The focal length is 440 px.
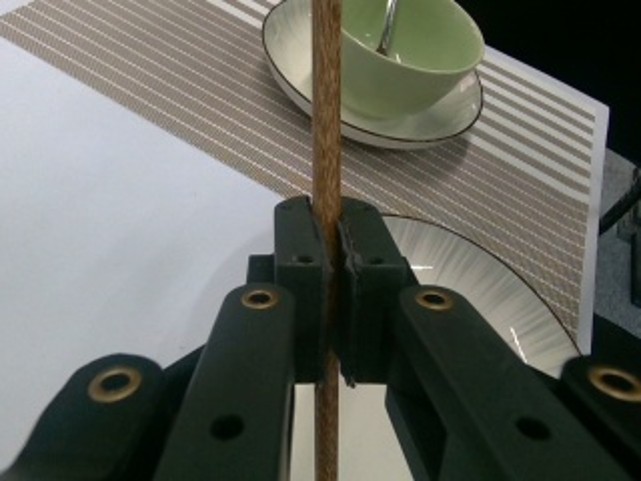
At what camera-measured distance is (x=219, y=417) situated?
0.170 feet

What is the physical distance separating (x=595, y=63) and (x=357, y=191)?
115.4 cm

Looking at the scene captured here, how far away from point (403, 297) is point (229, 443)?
0.041 m

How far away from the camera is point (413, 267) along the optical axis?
0.822 feet

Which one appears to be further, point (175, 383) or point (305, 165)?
point (305, 165)

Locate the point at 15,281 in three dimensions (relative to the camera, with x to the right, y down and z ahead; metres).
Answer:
(-0.149, 0.020, 0.202)

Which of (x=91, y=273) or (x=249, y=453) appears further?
(x=91, y=273)

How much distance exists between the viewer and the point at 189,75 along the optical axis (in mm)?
315

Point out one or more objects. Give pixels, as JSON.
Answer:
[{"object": "brown chopstick", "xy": [327, 121]}]

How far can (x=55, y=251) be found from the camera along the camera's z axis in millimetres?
216

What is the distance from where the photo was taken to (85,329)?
0.200 metres

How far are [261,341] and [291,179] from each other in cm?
22.9

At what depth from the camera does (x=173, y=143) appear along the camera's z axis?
27.6 cm

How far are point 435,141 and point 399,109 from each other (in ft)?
0.112

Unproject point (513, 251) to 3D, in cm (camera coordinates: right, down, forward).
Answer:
(13.3, 0.8, 30.9)

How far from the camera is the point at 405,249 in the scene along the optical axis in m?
0.248

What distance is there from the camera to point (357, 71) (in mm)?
282
